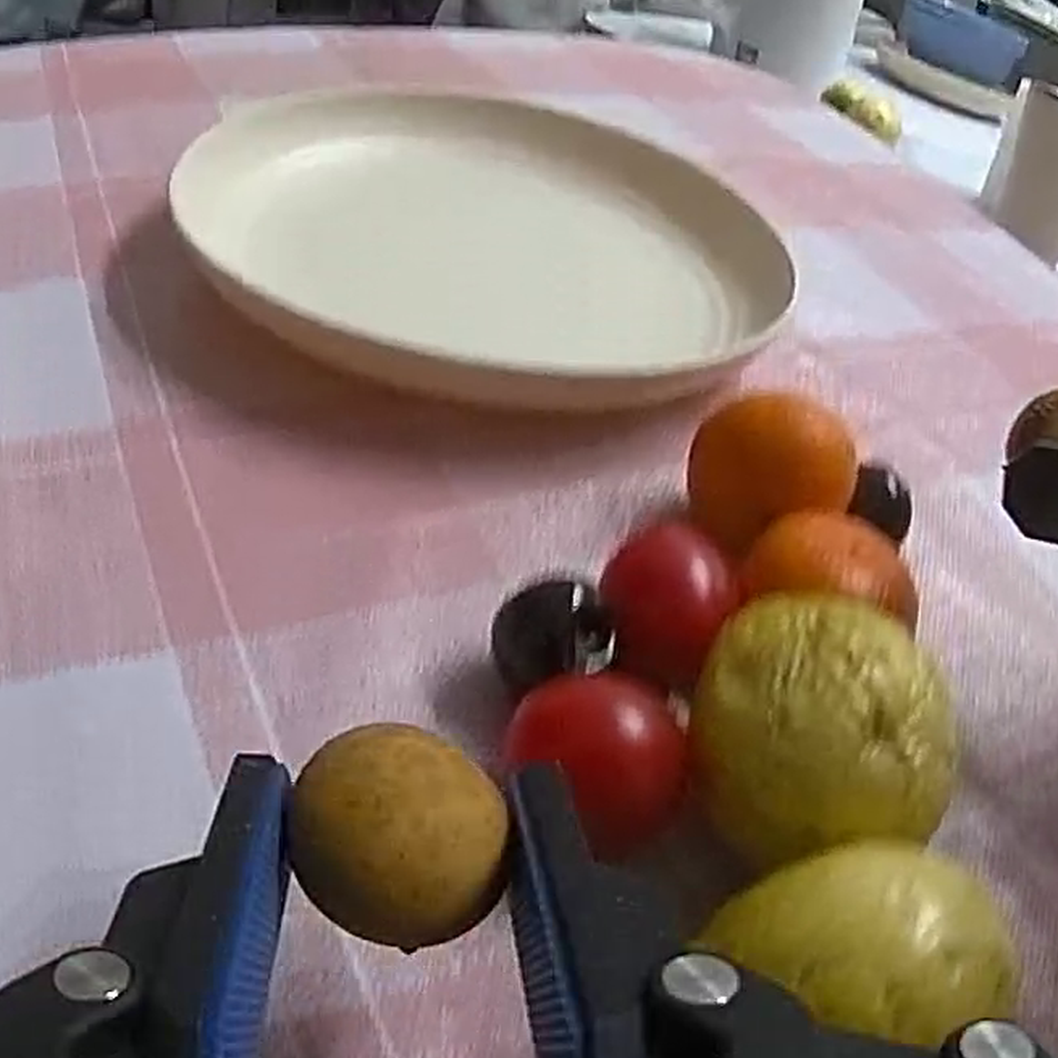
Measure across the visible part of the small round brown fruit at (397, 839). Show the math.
Real span: about 2.5 cm
Endpoints: (371, 940), (425, 732)
Span in the image = sqrt((425 - 371)^2 + (940 - 732)^2) = 215 px
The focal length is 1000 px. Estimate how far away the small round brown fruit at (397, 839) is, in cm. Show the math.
Distance = focal length * real span / span in the image = 1000 * 2.5 / 215 = 11.6 cm
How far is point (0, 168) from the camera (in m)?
0.344
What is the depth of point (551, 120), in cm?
36.3
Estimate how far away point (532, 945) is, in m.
0.097
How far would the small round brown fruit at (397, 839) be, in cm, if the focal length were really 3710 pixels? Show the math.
Distance = focal length * real span / span in the image = 3710 * 2.5 / 215 = 43.1 cm
